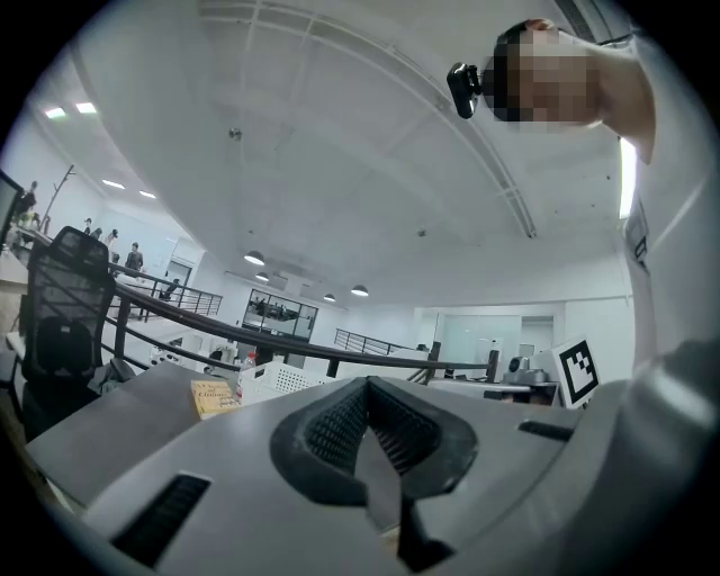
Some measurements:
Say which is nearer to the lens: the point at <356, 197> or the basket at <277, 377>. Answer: The closer one is the basket at <277, 377>.
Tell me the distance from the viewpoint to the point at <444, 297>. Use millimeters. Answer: Roughly 3755 millimeters from the viewpoint.
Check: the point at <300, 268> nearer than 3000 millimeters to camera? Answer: No.
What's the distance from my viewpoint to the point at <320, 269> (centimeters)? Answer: I'd say 627.5 centimeters.
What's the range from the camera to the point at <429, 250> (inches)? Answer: Around 161.6 inches.
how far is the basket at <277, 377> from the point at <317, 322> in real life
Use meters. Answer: Straight line: 5.713 meters.
